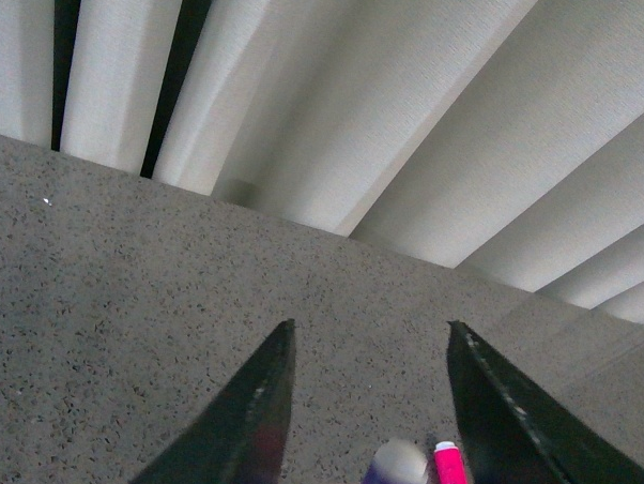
Does the spot at (501,263) or the spot at (226,481) sit farther from the camera?
the spot at (501,263)
Is the spot at (493,335) set back farther from the camera than the spot at (255,256)?
yes
Which is nearer to us in this shot, the spot at (529,205) or the spot at (230,271)?
the spot at (230,271)
The spot at (562,46) — depth?
29.6 centimetres
how far between the spot at (501,263) and the spot at (493,335)
11.1 centimetres
